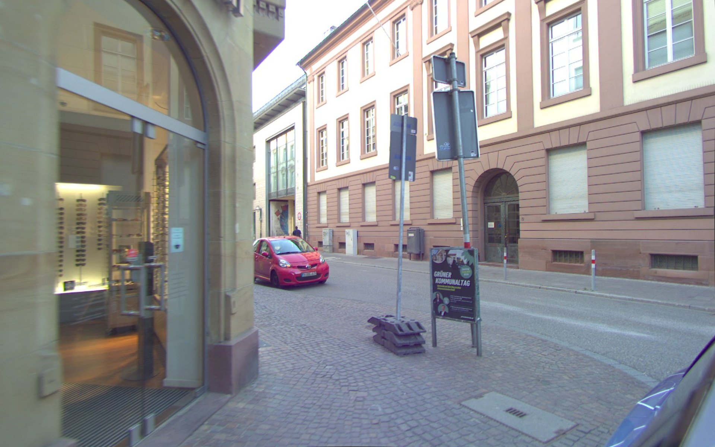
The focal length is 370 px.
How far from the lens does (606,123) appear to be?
11121mm

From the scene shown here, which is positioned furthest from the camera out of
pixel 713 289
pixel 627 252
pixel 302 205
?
pixel 302 205

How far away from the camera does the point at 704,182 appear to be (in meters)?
9.52

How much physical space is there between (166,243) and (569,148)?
1290 cm

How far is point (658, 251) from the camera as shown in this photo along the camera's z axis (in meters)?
10.2

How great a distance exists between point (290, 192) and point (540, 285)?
2308cm

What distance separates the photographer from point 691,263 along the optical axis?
973 cm

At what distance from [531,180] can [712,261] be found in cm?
525

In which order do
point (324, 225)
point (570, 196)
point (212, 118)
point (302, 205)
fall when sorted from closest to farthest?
1. point (212, 118)
2. point (570, 196)
3. point (324, 225)
4. point (302, 205)

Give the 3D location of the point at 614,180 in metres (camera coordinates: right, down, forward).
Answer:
(7.78, -1.10, 10.98)

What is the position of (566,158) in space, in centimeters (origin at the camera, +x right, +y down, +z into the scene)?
(712, -196, 1230)

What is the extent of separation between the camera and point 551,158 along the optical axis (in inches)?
500

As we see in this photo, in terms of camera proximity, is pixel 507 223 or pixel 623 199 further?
pixel 507 223

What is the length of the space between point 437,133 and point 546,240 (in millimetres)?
9743

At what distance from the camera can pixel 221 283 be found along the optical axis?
34.7 feet

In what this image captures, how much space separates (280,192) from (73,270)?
25.7 meters

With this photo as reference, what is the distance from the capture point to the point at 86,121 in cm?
634

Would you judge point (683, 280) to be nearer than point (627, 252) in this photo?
Yes

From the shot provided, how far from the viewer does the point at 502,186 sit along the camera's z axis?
1657 centimetres

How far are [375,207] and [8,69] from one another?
1947cm

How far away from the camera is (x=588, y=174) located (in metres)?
11.8

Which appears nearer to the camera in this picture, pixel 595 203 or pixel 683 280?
pixel 683 280

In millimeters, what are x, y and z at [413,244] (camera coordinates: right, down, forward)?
(2847, 1145, 17191)
